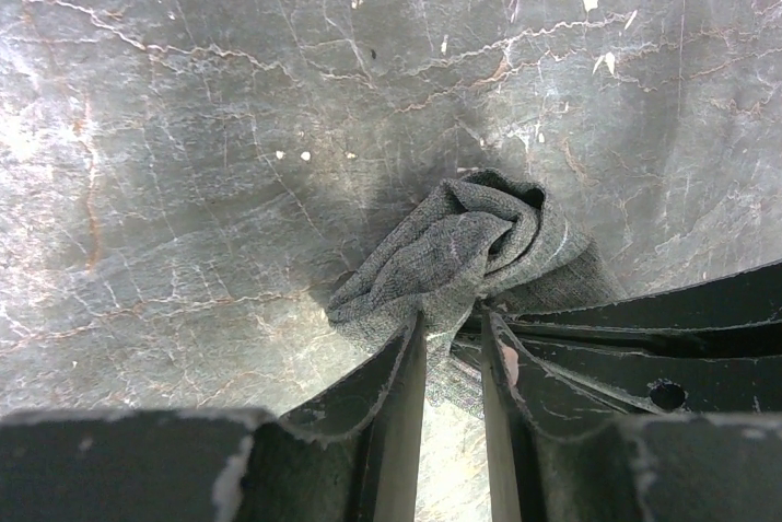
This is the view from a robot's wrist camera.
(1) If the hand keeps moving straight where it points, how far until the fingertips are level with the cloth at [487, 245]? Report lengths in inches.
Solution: 0.9 in
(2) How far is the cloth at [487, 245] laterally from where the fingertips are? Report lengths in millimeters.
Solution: 12 mm to the right
